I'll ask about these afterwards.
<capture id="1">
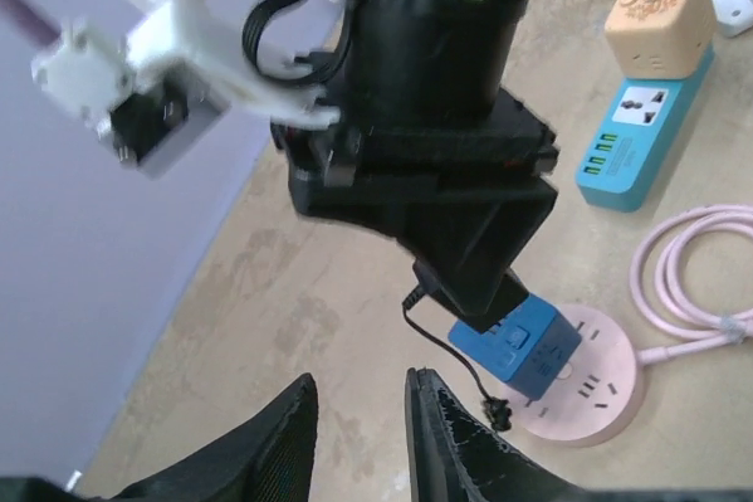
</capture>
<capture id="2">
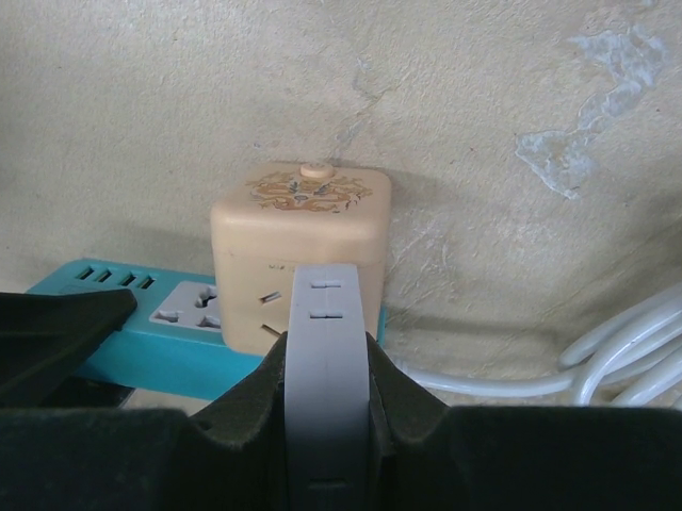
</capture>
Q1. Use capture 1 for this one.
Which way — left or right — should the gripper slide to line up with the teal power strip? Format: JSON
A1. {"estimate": "right"}

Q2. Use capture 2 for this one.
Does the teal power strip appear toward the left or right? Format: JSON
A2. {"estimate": "left"}

